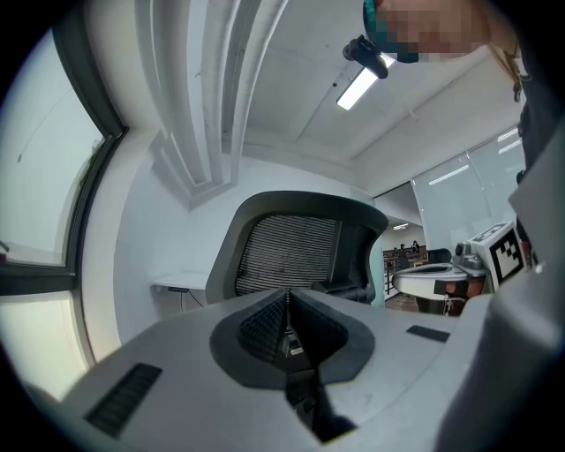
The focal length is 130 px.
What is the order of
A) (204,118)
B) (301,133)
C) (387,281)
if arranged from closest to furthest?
(204,118), (301,133), (387,281)

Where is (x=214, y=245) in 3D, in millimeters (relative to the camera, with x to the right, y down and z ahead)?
(-801, 248, 1417)

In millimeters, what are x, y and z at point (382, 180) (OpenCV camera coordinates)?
(2087, -929, 2373)

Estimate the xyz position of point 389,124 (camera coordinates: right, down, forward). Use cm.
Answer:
(206.7, -194.9, 182.7)

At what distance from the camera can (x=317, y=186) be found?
2.13 m

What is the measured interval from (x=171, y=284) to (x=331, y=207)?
3.460 feet

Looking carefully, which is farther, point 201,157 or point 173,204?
point 201,157

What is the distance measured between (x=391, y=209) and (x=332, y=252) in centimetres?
380.4

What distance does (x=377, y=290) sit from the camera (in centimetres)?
202.5

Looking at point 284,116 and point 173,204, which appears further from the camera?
point 284,116

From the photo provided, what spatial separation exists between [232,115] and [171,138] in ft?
4.80

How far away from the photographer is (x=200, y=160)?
3.812 feet

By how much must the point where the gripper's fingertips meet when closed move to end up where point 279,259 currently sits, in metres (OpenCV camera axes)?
(-0.014, -0.007, 0.063)

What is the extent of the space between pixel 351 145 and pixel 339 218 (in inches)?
128.63

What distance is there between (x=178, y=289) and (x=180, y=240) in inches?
27.96

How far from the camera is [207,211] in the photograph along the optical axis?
1.47 meters

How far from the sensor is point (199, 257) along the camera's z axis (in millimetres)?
1335

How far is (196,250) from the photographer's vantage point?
133.8cm

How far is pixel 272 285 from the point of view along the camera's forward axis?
0.563 ft

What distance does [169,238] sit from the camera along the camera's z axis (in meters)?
0.96

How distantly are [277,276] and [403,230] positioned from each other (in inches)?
204.01

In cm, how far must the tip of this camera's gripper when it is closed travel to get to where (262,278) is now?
7.6

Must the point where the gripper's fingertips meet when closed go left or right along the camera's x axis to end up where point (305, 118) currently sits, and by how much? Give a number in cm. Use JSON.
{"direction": "right", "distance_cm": 35.5}

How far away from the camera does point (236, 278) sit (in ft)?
0.55

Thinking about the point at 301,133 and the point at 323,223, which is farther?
the point at 301,133

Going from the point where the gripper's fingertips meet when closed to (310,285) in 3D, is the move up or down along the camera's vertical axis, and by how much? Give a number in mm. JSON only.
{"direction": "down", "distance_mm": 30}

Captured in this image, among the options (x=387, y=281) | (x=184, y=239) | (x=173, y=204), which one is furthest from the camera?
(x=387, y=281)
